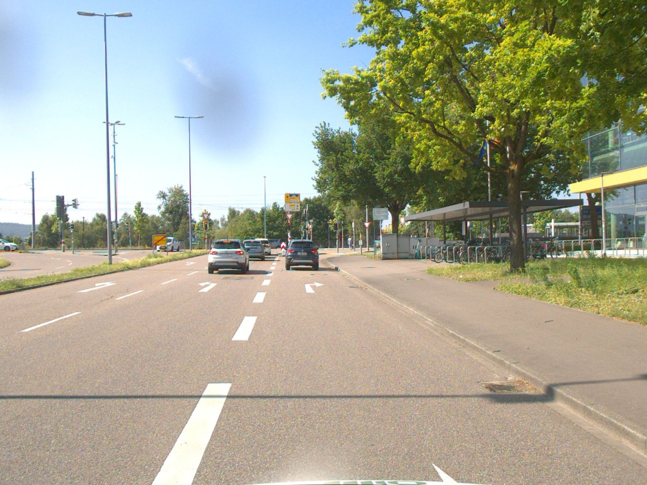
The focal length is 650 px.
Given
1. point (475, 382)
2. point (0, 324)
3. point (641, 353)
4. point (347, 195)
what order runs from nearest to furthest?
1. point (475, 382)
2. point (641, 353)
3. point (0, 324)
4. point (347, 195)

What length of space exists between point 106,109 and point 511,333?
27919mm

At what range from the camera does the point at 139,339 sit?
10.2 metres

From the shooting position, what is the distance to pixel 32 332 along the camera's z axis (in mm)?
11117

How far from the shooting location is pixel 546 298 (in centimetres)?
1459

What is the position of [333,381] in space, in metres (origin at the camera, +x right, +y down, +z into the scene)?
(0.12, 1.49, 7.33)

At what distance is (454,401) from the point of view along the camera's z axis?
20.9ft

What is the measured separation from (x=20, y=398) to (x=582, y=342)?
22.8 feet

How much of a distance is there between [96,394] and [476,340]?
5.40 metres

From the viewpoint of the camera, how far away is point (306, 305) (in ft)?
52.2

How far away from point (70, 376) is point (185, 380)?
1.34m

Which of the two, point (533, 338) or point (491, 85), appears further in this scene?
point (491, 85)

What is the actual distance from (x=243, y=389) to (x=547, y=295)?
9.95 metres

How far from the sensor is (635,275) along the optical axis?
16.1m

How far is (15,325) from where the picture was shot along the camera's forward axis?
39.4 feet

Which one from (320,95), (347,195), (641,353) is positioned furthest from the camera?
(347,195)

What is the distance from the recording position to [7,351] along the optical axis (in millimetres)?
9282

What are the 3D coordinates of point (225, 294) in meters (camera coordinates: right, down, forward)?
(-2.81, 1.43, 18.78)

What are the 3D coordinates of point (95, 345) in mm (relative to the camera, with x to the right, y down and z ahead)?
(-3341, 1439, 9671)

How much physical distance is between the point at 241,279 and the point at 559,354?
63.1 ft

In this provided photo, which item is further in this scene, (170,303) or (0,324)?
(170,303)

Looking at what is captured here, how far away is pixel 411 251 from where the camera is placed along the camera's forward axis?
4273 cm

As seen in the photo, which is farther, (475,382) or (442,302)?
(442,302)
